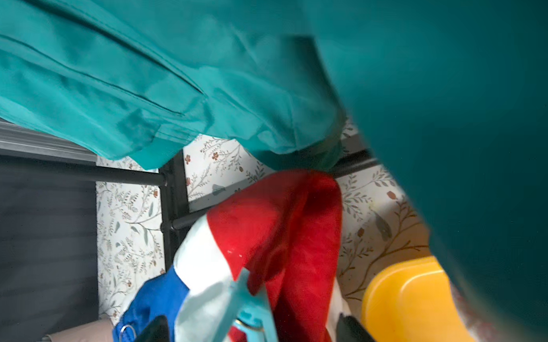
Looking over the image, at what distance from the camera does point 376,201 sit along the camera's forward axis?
11.86 inches

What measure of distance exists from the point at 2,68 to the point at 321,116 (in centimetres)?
17.6

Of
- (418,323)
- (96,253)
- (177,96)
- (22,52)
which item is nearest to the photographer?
(22,52)

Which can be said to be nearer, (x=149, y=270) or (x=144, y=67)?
(x=144, y=67)

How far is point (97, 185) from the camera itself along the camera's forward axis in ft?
2.325

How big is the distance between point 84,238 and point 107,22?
0.783 m

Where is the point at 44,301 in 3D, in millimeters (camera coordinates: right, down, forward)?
(-542, 288, 589)

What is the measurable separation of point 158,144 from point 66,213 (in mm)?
626

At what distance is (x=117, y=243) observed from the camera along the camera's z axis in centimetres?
61.4

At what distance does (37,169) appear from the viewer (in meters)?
0.321

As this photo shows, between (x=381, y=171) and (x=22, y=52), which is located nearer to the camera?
(x=22, y=52)

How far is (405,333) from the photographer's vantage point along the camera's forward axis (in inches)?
10.53

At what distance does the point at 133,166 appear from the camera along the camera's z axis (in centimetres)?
60.8

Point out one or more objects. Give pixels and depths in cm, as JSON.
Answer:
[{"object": "light-blue clothespin", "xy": [261, 340], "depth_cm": 12.1}]

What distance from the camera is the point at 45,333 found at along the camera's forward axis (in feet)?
1.883

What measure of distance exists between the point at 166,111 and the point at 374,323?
0.776 feet

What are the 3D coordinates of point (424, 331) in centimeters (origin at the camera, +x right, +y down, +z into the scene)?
(14.2, 14.3, 26.1)

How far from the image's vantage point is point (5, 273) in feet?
1.801
